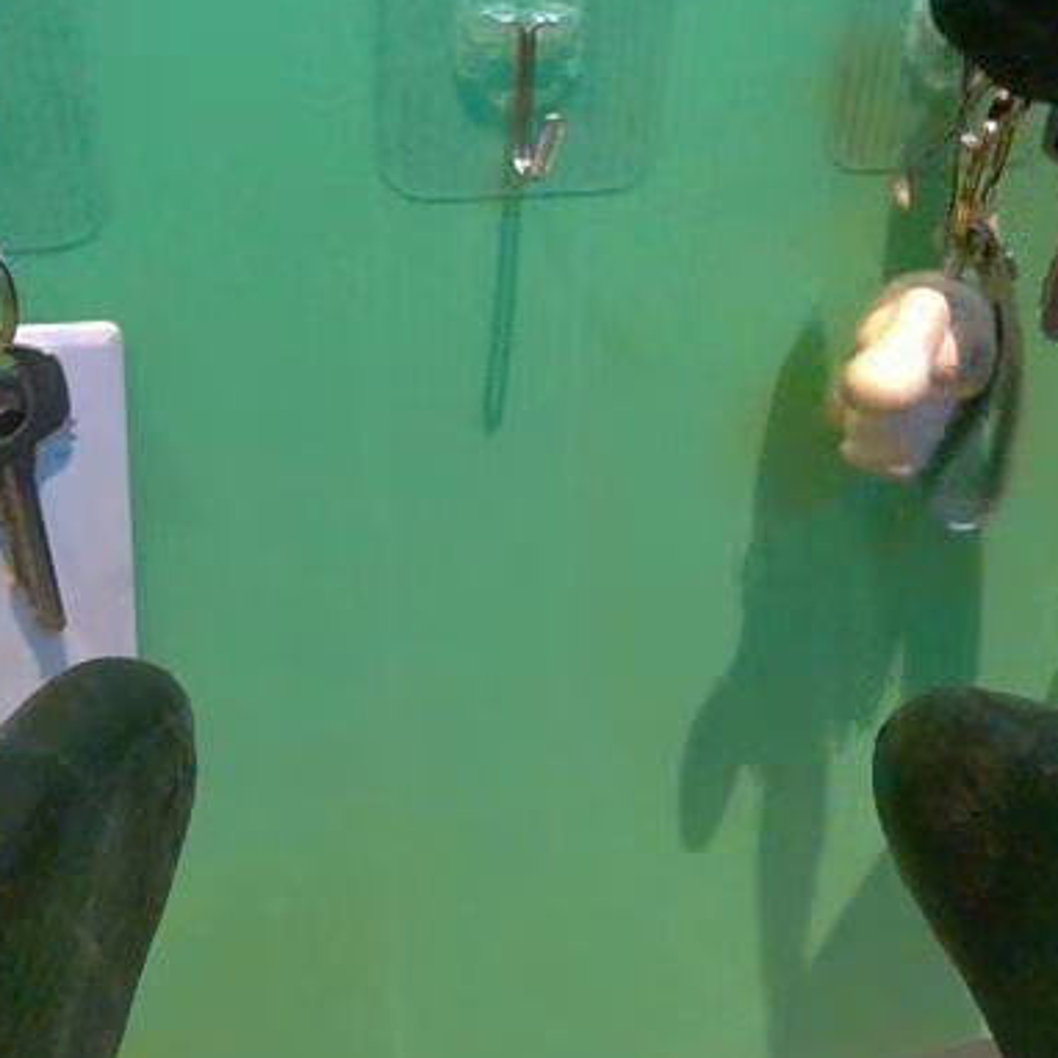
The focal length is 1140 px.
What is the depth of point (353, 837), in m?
0.280
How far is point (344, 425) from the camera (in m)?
0.225
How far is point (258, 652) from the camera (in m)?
0.245
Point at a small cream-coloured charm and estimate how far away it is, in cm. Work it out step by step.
Pixel: (929, 339)
Endpoints: (867, 470), (960, 284)
Size in pixels = sqrt((960 - 867)**2 + (470 - 284)**2) = 208 px
Real size ~ 4.0 cm
Distance from the camera = focal length * real size / size in pixels = 1140 * 4.0 / 208 = 21.9 cm
